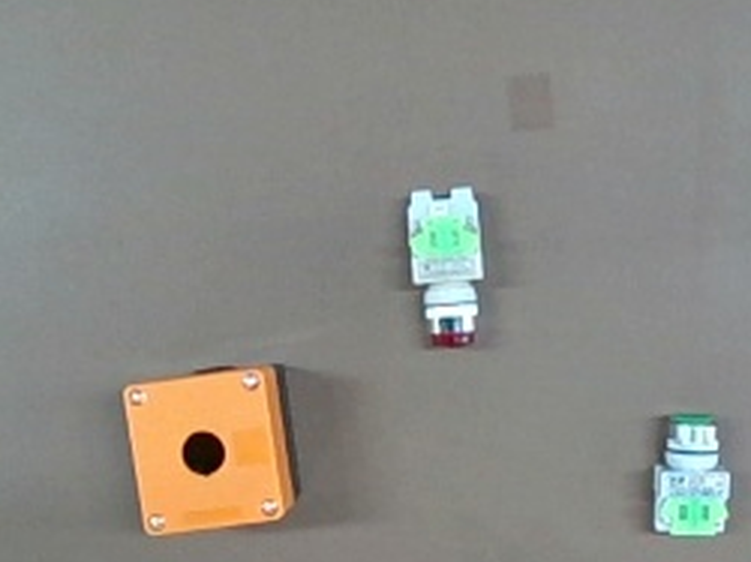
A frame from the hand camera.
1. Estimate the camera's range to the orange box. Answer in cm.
From where the picture was taken, the orange box is about 58.9 centimetres away.
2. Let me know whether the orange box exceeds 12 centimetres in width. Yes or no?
no
